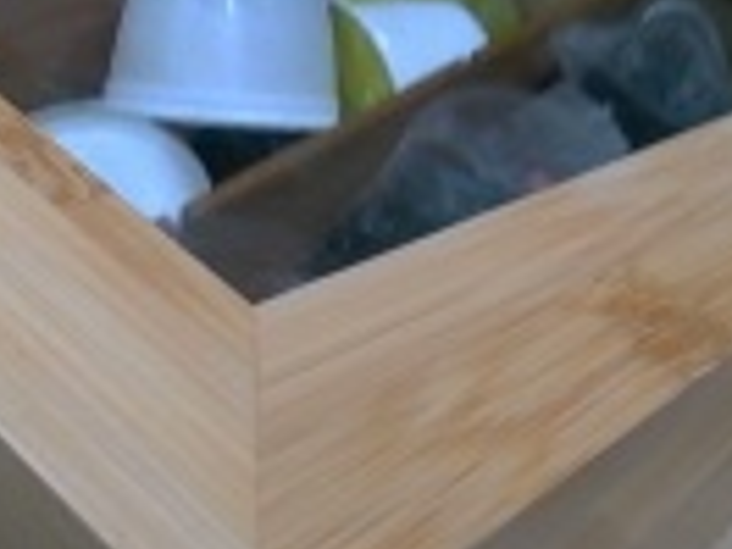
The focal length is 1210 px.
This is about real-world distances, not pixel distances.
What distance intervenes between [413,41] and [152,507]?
181mm

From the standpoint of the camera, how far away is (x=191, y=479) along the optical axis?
0.073 metres

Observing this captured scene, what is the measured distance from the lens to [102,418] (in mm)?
75

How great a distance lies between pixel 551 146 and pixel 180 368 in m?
0.140

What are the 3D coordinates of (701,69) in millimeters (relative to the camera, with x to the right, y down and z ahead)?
(62, -38, 234)

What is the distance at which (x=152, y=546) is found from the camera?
6.8 cm

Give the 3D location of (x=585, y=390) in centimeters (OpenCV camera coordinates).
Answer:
(1.6, 0.9, 9.3)

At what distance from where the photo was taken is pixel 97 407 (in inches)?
2.96

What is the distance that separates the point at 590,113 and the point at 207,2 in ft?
0.237

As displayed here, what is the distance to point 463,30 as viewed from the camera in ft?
0.812

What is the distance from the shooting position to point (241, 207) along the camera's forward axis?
0.186m

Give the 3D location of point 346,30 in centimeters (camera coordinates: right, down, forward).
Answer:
(-0.4, -4.7, 23.9)

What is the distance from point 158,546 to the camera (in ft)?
0.225

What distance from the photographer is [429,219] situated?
0.202 meters

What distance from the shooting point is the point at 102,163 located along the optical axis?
205mm
